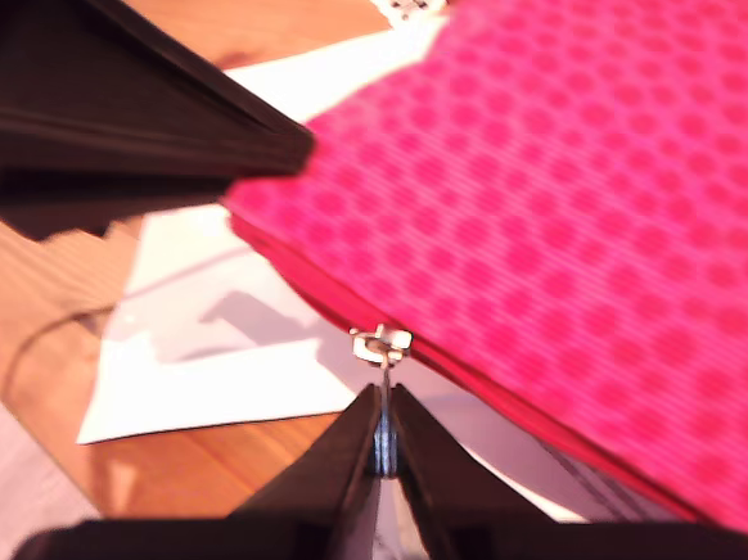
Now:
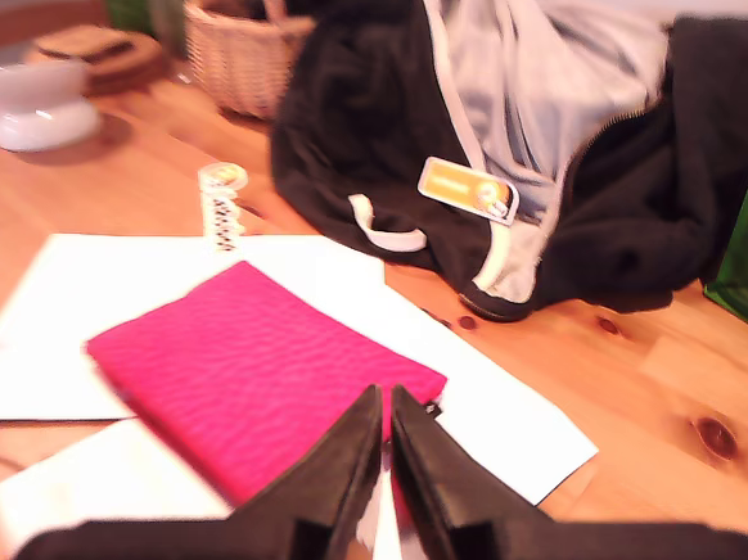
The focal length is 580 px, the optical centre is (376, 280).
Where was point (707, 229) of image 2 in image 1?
out of view
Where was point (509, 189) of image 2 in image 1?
out of view
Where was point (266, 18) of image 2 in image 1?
out of view
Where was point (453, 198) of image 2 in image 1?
out of view
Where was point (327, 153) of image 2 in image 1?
out of view
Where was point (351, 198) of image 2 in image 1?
out of view
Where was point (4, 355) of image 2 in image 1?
[157, 269]
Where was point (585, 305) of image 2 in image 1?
out of view
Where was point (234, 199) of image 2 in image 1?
out of view
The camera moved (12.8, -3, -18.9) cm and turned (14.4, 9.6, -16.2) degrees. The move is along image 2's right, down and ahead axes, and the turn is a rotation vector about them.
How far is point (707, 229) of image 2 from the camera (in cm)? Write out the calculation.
Same point in image 1: out of view, so can't triangulate
Estimated depth ≈ 41.4 cm
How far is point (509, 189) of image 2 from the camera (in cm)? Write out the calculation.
Same point in image 1: out of view, so can't triangulate
Estimated depth ≈ 52.0 cm
